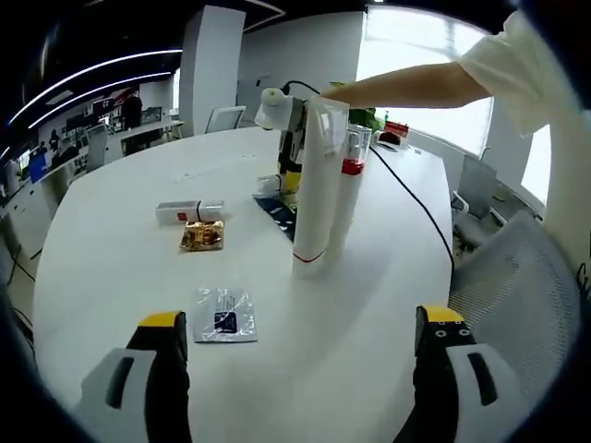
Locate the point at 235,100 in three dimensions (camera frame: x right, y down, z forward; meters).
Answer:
(-0.984, -1.834, 2.431)

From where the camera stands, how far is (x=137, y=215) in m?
0.280

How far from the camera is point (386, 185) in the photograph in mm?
516

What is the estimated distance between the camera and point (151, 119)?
2.288 metres

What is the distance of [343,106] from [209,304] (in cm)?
23.0

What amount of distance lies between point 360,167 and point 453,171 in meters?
2.349

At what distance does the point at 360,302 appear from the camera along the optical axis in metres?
0.202

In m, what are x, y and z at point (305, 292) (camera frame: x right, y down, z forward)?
(0.006, 0.079, 0.209)

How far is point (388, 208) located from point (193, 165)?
53.5 cm

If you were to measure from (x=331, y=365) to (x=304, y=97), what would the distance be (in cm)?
290.6

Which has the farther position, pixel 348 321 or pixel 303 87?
pixel 303 87

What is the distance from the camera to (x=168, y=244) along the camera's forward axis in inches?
9.40

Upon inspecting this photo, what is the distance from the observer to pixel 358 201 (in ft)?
1.326

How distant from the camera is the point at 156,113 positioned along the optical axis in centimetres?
230.0

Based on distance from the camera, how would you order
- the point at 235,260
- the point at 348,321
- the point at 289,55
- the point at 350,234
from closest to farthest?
1. the point at 348,321
2. the point at 235,260
3. the point at 350,234
4. the point at 289,55

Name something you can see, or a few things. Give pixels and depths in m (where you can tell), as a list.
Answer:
- small white bottle (188, 212): 0.273 m
- red-banded tube (346, 198): 0.205 m
- gold foil sachet (202, 236): 0.260 m
- tall white tube (315, 189): 0.158 m
- clear sachet (224, 317)

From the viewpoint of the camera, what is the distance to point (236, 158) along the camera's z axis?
0.565 m

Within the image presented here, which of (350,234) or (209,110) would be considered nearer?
(350,234)
